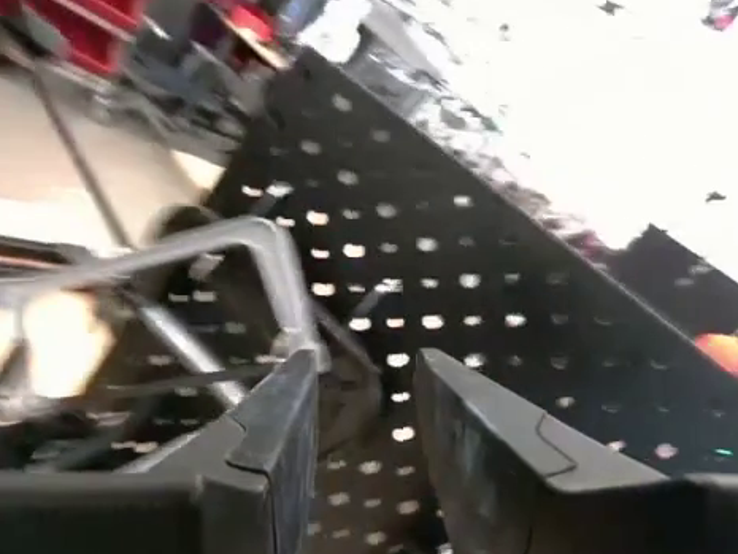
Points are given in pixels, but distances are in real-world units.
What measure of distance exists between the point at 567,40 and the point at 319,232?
3.493m

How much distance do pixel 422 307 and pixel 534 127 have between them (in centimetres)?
340.2

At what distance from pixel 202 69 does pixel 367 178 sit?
3.648m

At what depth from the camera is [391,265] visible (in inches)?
9.39

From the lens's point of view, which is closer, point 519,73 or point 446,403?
point 446,403

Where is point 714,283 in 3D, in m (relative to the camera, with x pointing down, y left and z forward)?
(0.034, -1.830, 2.914)

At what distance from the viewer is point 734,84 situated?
2.785 m

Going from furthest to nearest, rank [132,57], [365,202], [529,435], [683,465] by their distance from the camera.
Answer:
[132,57] > [365,202] > [683,465] > [529,435]

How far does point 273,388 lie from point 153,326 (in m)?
0.206

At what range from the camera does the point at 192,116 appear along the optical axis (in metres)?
3.581

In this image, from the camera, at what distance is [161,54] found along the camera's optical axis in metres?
3.227

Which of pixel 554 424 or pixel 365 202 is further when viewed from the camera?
pixel 365 202

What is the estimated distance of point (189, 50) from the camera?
330.7cm

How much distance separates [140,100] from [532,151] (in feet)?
8.453

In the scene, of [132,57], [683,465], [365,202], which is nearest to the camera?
[683,465]

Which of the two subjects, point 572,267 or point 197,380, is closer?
point 572,267

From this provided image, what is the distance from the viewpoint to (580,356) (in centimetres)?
21.2

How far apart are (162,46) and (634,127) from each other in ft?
9.519

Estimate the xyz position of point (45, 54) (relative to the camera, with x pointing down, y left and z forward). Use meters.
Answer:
(-0.137, 0.199, 0.295)

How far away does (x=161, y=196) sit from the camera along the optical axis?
282.8 centimetres

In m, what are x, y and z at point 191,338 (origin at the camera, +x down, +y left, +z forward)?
(0.032, 0.093, 0.260)

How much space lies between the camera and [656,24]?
293.9cm

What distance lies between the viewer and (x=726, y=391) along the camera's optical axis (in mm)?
196
